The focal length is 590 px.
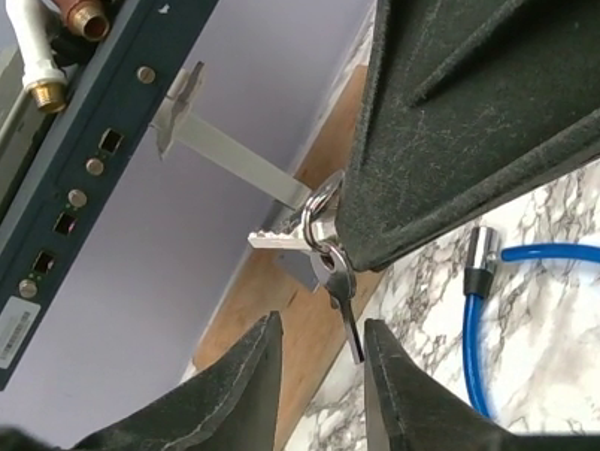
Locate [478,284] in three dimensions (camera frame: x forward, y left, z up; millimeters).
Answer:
(478, -150, -49)

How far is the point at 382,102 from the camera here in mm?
112

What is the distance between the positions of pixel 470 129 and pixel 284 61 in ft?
2.32

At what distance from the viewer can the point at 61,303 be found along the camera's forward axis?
0.70 metres

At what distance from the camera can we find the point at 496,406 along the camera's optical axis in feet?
1.44

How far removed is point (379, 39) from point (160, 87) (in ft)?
1.04

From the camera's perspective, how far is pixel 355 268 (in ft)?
0.41

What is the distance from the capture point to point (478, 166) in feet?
0.33

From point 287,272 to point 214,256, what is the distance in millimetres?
142

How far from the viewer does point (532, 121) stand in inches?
3.62

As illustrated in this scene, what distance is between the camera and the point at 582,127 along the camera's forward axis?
8.4cm

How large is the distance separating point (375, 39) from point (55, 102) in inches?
14.02

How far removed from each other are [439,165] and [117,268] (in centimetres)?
66.5

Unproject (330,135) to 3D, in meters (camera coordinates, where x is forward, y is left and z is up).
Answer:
(0.741, -0.040, 0.113)

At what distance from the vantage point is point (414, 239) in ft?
0.37

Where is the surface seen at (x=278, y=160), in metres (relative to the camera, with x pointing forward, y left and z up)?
(0.806, 0.028, 0.087)

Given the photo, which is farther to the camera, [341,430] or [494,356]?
[341,430]

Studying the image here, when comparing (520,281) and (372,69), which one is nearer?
(372,69)

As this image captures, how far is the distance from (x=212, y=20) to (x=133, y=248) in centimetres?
28.9

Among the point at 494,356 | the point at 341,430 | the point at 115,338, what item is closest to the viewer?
the point at 494,356

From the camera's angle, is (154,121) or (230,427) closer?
(230,427)

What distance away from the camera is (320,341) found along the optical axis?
60.4cm

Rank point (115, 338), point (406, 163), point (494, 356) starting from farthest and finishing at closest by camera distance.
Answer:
1. point (115, 338)
2. point (494, 356)
3. point (406, 163)
